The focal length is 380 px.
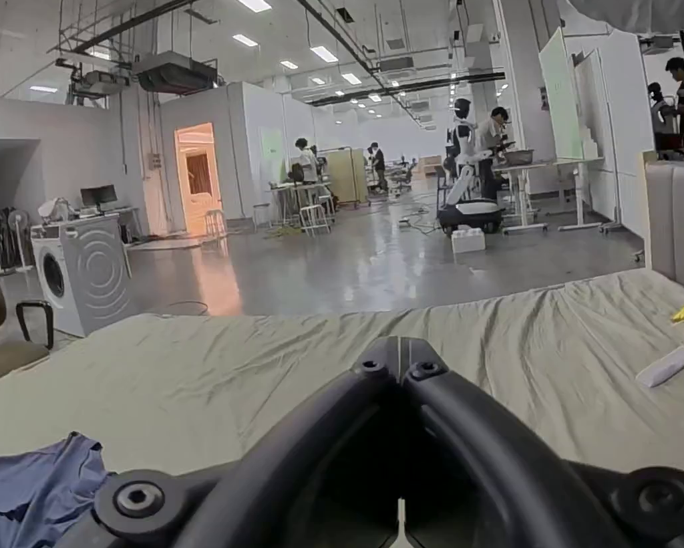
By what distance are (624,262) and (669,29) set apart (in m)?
1.94

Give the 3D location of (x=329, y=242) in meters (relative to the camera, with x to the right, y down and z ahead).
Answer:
(-0.171, -0.428, 5.202)

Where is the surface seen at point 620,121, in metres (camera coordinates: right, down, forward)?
(2.341, -1.180, 2.411)

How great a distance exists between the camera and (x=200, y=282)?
13.567ft

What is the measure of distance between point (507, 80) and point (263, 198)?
16.788 feet

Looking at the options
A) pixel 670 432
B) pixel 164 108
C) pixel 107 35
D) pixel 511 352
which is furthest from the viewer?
pixel 164 108

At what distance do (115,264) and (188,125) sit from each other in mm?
5755

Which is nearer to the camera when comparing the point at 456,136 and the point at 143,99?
the point at 456,136

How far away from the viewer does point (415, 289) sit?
2.88 m

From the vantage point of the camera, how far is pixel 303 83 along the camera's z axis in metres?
7.58

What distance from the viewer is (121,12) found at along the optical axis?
5753 millimetres

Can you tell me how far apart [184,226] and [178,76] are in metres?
3.07

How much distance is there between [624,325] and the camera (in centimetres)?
73.7

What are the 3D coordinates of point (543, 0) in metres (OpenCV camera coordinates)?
(3.254, -4.365, 4.422)

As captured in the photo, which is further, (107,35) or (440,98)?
(440,98)

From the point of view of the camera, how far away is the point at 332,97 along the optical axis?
7157 mm

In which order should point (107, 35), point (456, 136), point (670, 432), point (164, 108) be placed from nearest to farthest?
1. point (670, 432)
2. point (456, 136)
3. point (107, 35)
4. point (164, 108)

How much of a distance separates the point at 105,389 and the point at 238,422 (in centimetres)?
44.1

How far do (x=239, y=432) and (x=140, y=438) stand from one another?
213mm

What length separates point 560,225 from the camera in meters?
3.67

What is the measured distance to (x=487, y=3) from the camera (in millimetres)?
5549

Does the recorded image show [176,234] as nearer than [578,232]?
No

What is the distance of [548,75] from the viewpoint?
3653 millimetres
